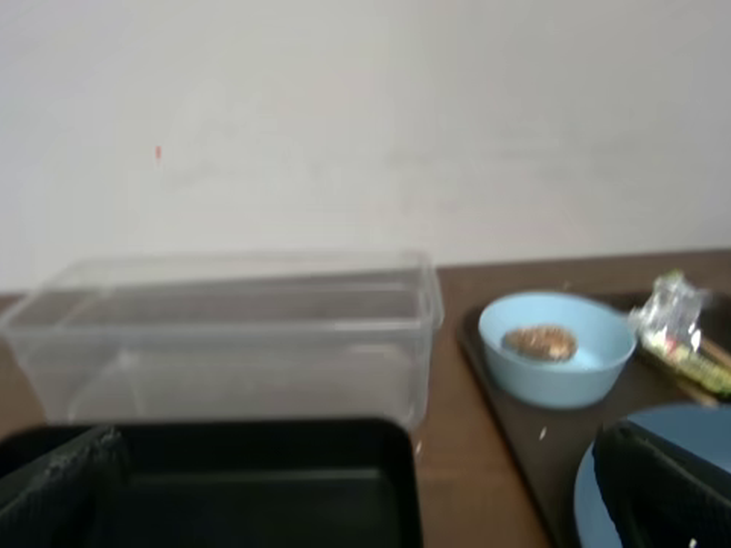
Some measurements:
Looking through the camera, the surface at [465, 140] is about 59cm away.
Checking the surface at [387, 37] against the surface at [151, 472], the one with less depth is the surface at [151, 472].
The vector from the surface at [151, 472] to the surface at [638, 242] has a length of 63cm.
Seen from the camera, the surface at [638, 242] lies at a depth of 65cm.
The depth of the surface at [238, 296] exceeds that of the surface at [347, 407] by 10cm.
